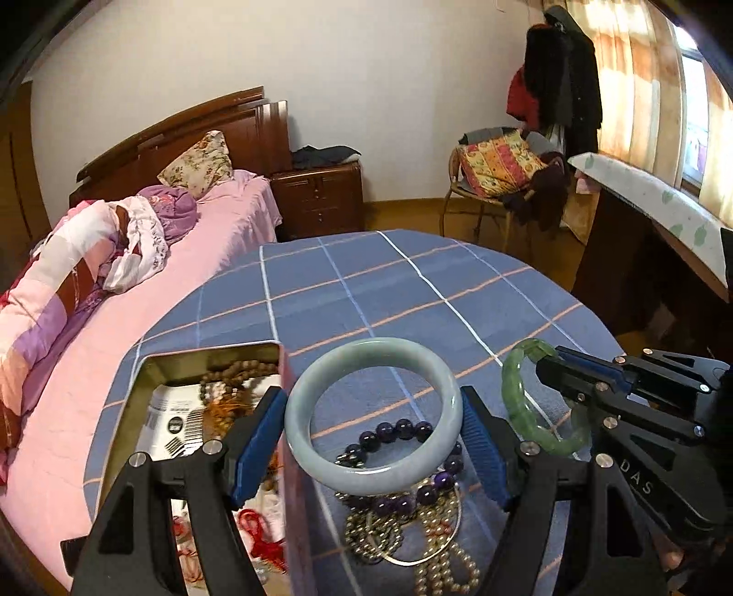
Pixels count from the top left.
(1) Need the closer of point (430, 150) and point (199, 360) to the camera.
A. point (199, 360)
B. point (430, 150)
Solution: A
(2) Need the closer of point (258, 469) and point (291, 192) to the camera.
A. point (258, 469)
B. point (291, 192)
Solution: A
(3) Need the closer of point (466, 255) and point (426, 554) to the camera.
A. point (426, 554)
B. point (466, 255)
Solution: A
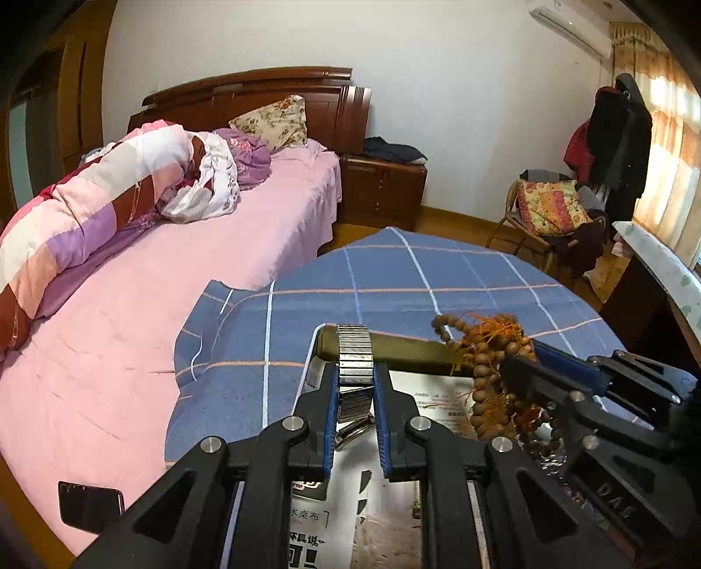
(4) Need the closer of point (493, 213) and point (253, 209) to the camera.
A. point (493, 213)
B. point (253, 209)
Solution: B
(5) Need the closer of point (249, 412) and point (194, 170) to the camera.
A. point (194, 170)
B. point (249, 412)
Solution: B
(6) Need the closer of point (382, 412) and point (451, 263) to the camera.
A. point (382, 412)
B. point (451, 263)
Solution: A
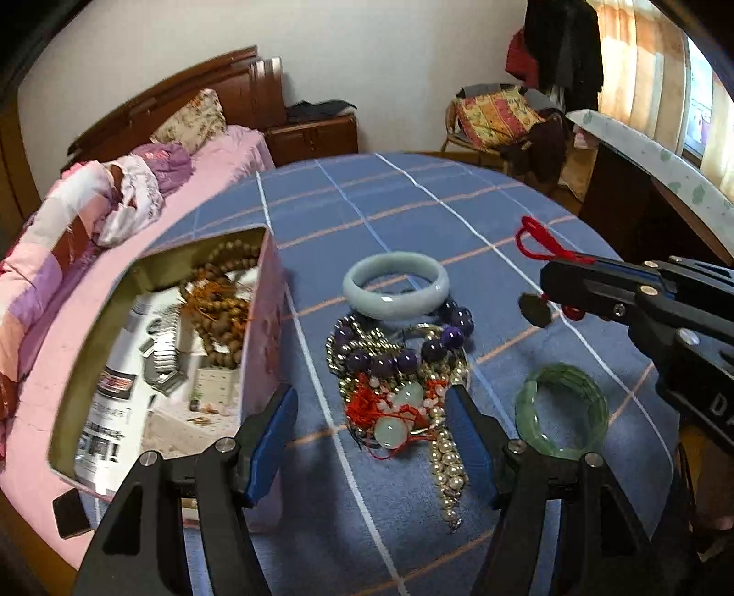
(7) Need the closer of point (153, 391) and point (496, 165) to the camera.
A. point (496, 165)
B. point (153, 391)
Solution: B
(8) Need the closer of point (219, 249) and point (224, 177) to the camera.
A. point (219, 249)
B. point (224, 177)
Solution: A
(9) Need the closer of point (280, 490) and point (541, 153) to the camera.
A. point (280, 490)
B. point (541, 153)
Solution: A
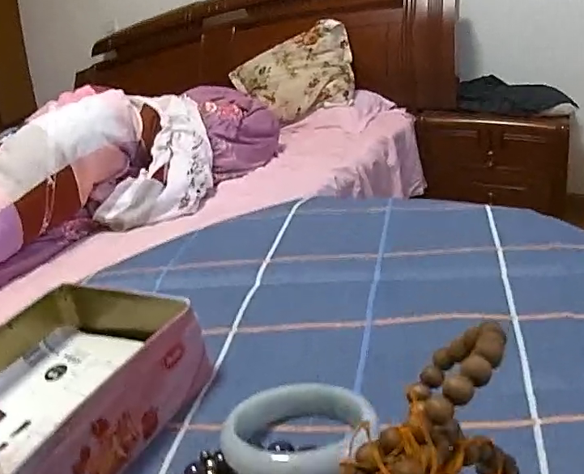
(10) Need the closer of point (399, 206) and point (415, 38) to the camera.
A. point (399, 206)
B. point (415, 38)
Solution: A
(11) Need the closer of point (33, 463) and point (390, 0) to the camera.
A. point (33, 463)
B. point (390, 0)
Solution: A
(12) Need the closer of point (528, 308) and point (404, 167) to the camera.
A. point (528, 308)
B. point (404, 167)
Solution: A
